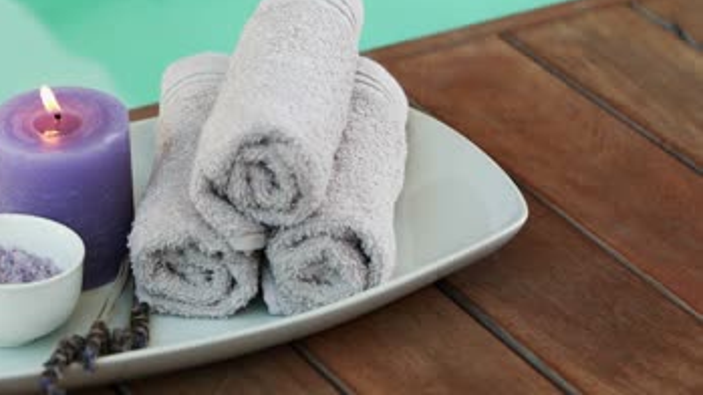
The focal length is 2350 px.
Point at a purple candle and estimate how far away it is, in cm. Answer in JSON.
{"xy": [67, 168], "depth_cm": 117.6}
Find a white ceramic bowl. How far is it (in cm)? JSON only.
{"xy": [11, 299], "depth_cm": 112.7}
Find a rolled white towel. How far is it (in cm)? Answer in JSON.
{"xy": [280, 109], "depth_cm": 114.6}
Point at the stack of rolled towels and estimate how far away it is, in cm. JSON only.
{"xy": [274, 164], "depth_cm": 113.7}
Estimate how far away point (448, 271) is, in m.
1.203
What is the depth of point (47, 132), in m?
1.192
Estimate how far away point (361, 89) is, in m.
1.257
